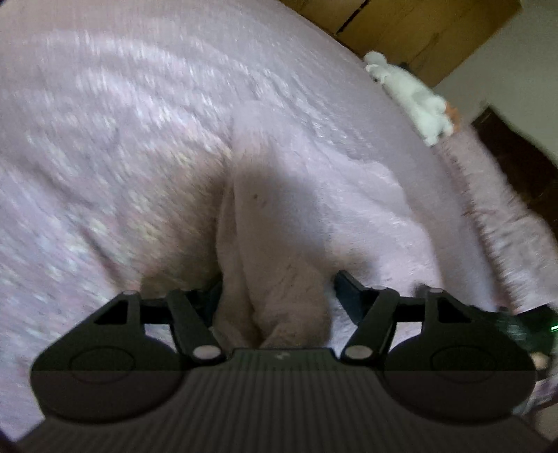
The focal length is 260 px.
Checking: how far is point 495,198 from my camera right now? 76.7 centimeters
i need the depth for point 310,59 53.3 centimeters
How far from the camera would you say point 277,27 is? 56.4 centimeters
Give the depth of point 470,269 relative to the camera. 47.7 centimeters
Tell me how far into the scene point 149,140 sits, measured from the camera. 16.9 centimeters
Which sits further from the lens, point 414,47 or point 132,123? point 414,47
